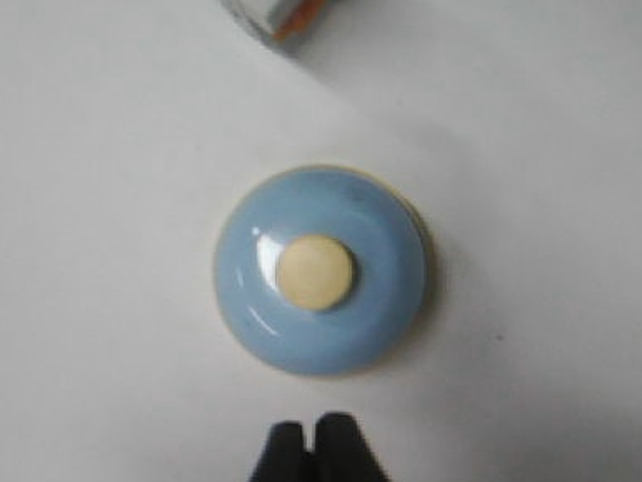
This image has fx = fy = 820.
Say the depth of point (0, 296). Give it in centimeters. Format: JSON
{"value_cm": 24.7}

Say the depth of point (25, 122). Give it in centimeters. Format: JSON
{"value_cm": 24.8}

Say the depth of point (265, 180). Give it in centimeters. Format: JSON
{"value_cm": 24.6}

